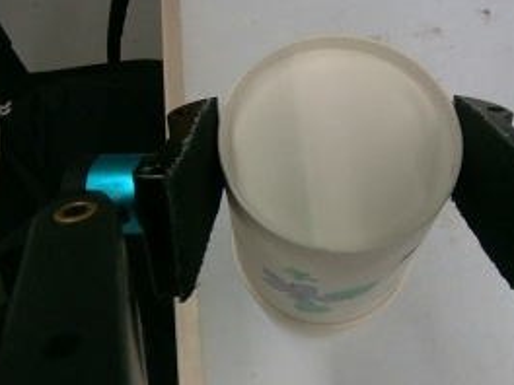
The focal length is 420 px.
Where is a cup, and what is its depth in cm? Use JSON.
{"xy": [339, 137], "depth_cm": 10.0}
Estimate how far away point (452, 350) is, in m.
0.24
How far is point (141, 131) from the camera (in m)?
0.42
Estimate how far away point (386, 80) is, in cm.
10.6
